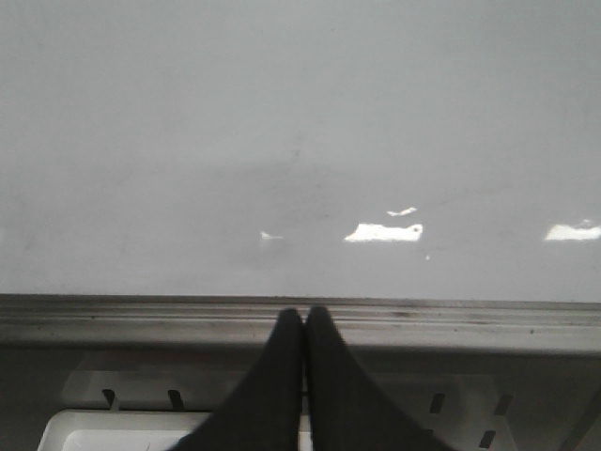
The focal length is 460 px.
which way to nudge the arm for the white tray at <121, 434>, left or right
left
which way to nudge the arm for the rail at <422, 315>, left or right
right
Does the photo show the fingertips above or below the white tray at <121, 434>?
above
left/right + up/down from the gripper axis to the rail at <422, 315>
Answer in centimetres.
right: 4.5cm, down: 2.6cm
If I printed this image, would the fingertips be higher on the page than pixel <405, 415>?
yes
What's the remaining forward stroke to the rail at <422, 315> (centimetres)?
about 5.1cm
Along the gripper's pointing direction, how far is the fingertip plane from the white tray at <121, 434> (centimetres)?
about 12.9cm
